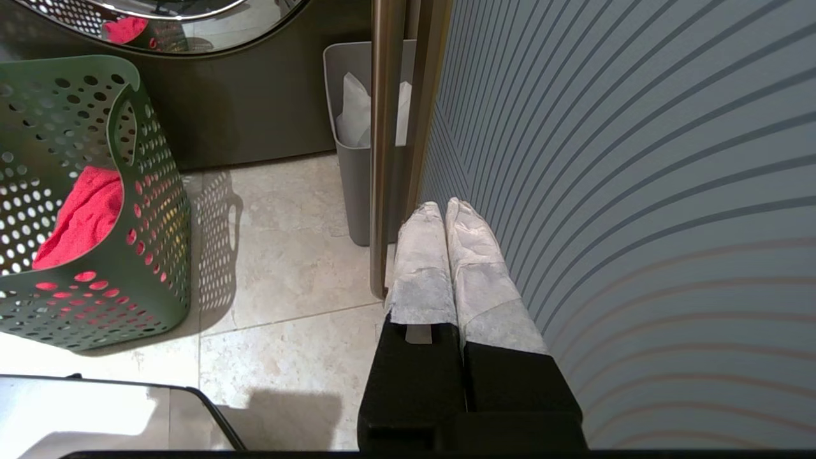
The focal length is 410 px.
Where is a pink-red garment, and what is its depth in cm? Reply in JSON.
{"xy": [123, 30], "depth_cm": 62.9}
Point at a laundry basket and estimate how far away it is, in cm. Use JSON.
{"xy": [97, 301], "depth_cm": 53.9}
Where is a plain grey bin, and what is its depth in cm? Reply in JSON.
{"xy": [347, 56], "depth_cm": 72.5}
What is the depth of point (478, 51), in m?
0.316
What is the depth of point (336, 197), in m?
0.906
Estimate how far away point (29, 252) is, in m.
0.681
